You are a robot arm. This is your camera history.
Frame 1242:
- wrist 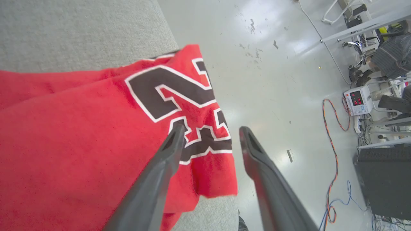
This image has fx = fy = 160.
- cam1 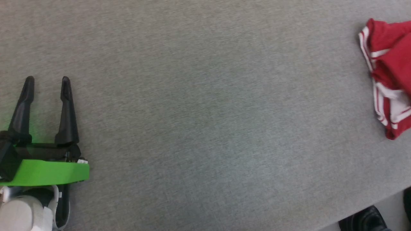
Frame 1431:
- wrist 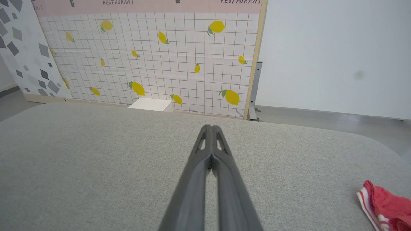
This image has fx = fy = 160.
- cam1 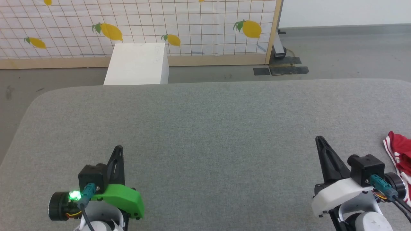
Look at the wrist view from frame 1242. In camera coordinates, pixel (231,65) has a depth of 47.9 cm.
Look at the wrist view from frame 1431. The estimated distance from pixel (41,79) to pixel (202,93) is 123.1 cm.
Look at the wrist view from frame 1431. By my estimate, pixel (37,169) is 26.8 cm from the camera.
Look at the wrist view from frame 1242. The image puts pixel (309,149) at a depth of 64.3 cm.
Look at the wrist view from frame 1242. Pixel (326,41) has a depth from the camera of 91.4 cm.
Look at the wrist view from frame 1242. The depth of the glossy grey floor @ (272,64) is 59.3 cm.
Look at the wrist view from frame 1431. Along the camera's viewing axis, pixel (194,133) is 36.9 cm out.
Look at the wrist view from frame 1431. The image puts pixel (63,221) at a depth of 19.9 cm.
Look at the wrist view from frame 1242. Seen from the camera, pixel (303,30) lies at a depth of 78.6 cm.
